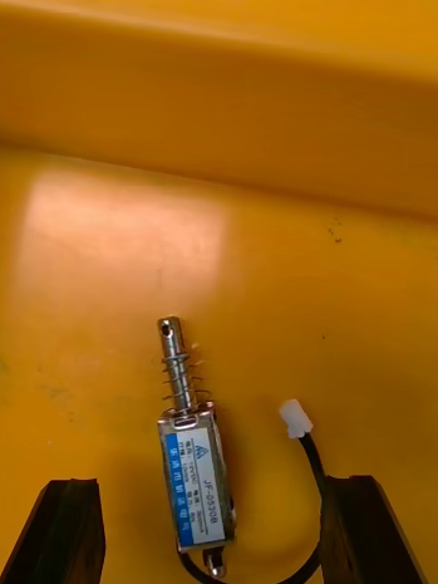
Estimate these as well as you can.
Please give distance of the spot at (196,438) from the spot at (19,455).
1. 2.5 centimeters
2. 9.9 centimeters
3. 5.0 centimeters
3. 5.0 centimeters
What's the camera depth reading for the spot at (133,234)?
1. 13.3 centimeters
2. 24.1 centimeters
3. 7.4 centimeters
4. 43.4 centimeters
1. 13.3 centimeters
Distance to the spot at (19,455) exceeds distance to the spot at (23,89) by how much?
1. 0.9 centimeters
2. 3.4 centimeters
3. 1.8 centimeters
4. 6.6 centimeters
2. 3.4 centimeters
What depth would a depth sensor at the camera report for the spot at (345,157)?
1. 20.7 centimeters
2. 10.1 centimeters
2. 10.1 centimeters
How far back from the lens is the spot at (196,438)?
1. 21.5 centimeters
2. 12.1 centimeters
2. 12.1 centimeters
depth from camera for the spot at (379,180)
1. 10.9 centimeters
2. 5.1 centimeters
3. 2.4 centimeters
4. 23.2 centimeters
1. 10.9 centimeters
